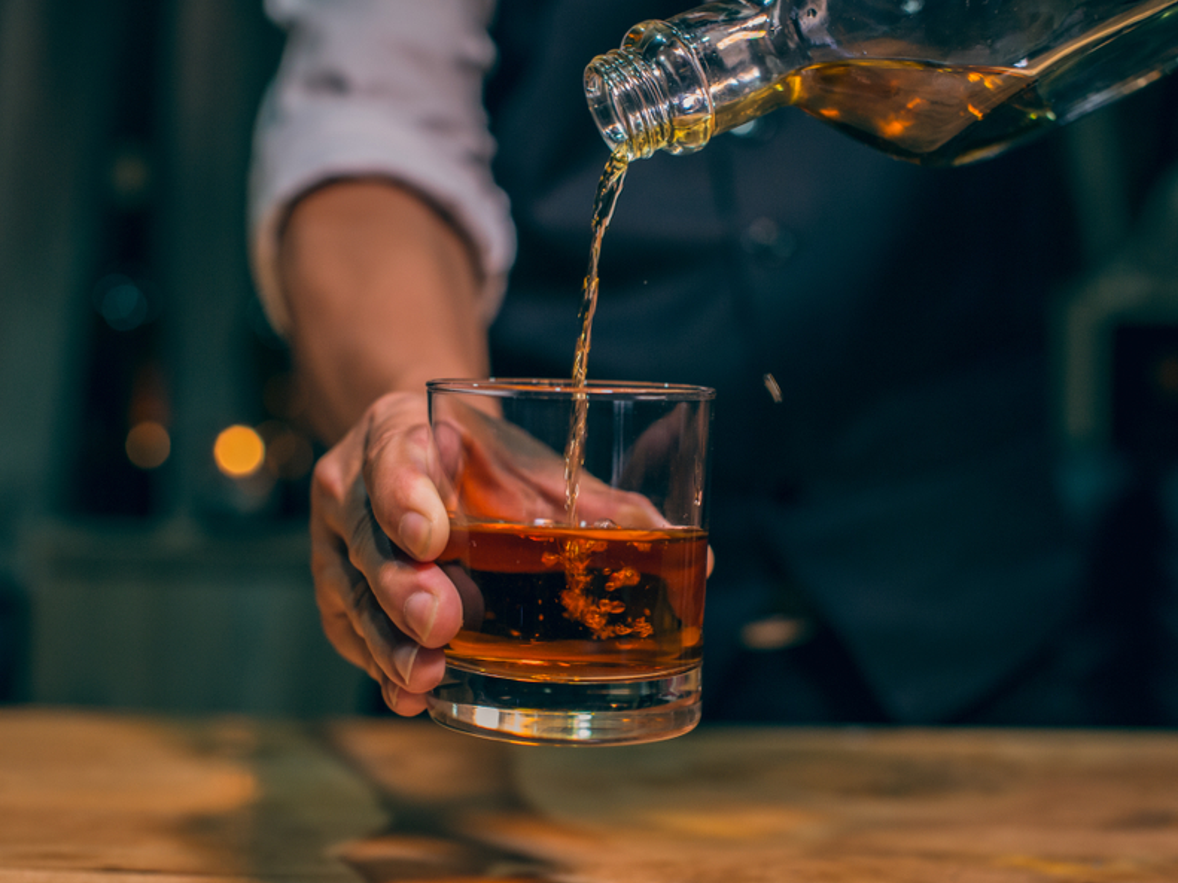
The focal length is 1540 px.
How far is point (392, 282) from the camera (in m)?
0.607
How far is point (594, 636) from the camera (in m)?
0.412
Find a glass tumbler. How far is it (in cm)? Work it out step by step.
Location: (574, 559)
Endpoints: (568, 383), (580, 743)
Apparent span = √((580 − 568)² + (743 − 383)²) = 360 px
Actual span ≈ 9.8 cm
Depth = focal length × actual span ÷ apparent span = 1540 × 9.8 ÷ 360 = 41.9 cm
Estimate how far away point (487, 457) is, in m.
0.425
